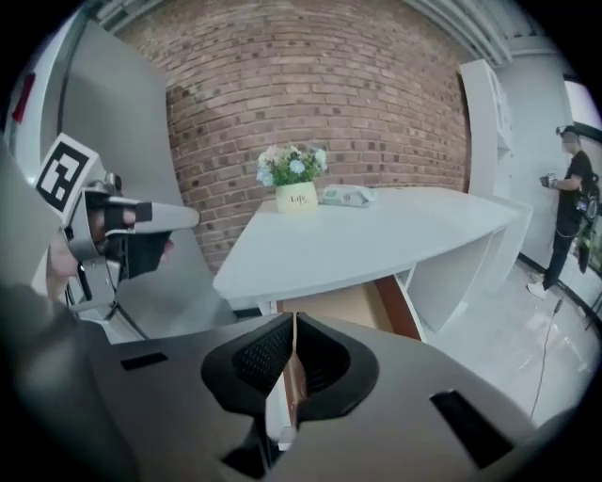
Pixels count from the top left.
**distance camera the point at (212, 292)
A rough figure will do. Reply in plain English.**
The camera is 72cm from the point at (212, 292).

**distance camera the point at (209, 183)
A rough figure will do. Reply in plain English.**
The camera is 59cm from the point at (209, 183).

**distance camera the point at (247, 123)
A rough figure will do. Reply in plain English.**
The camera is 50cm from the point at (247, 123).

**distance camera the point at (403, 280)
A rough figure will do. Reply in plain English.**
The camera is 26cm from the point at (403, 280).

